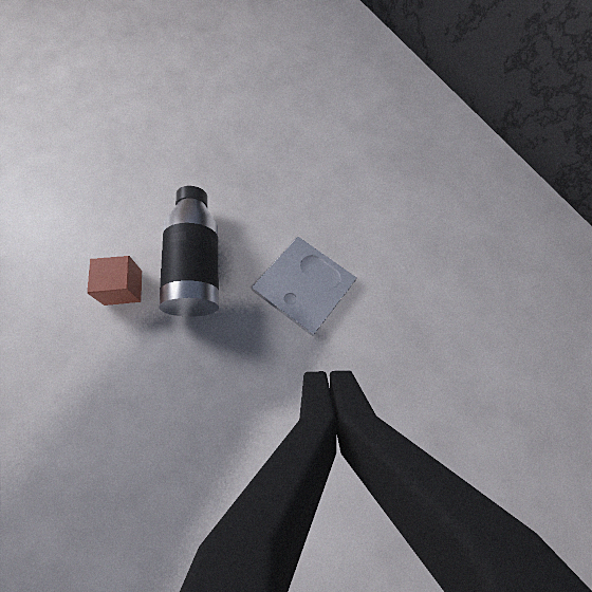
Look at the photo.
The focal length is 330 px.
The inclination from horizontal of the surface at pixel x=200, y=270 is 32°.
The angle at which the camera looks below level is 69°.
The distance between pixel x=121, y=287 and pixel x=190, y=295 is 2.6 inches.
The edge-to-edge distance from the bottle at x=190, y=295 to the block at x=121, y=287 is 1.0 inches.
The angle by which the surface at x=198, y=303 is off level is 90°.
